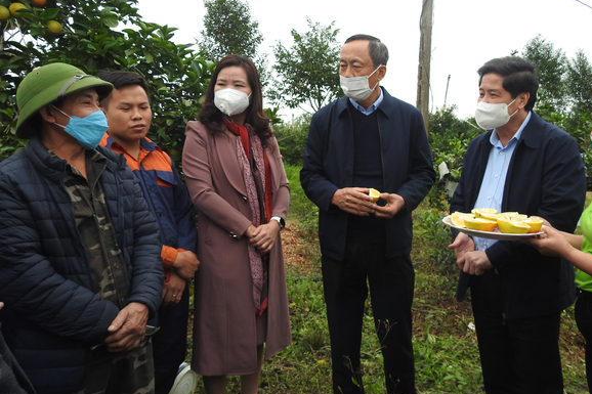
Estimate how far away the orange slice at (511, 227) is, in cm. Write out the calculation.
Endpoints: (498, 226), (530, 227)
True size ≈ 13.4 cm
Size in the image = √((530 - 498)² + (227 - 226)²) = 32 px
Focal length ≈ 440 px
Distance from the camera = focal length × true size / size in the image = 440 × 13.4 / 32 = 184.2 cm
